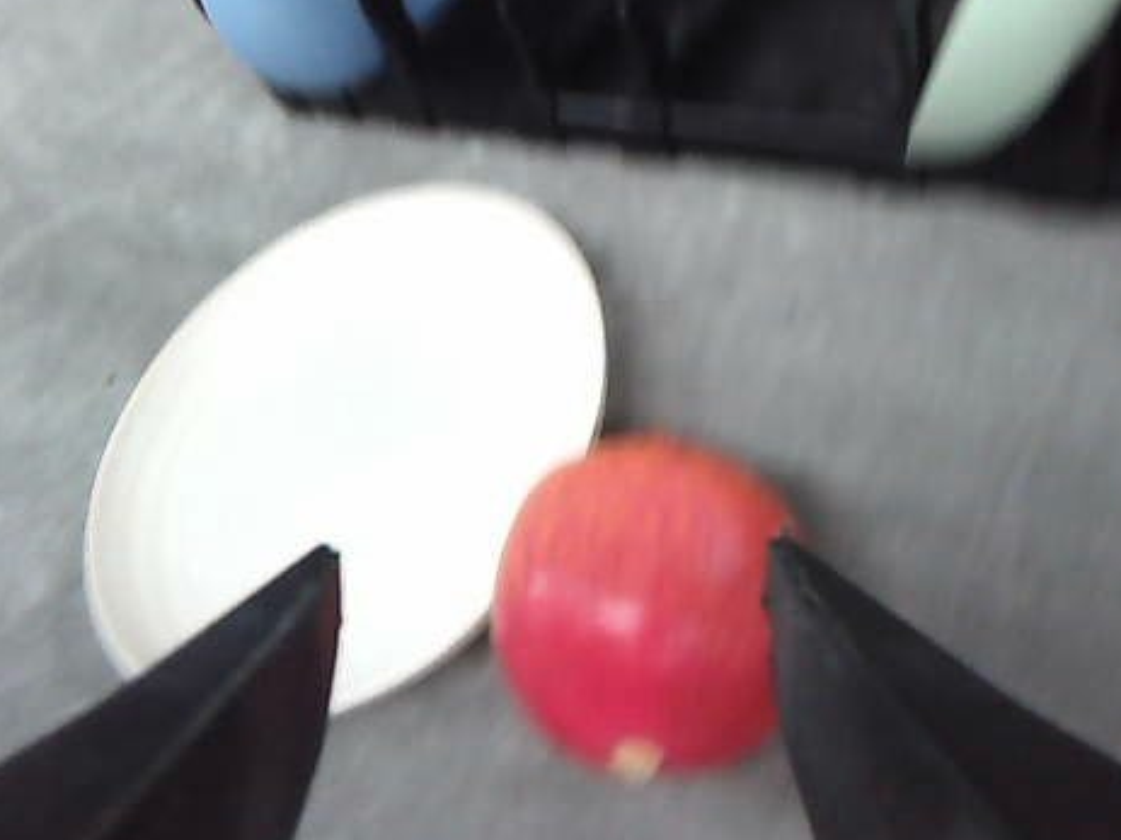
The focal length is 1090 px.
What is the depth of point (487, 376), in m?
0.381
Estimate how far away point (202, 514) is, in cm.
40.5
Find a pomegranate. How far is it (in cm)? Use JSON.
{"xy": [628, 620], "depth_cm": 23.2}
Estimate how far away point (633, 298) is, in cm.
37.7
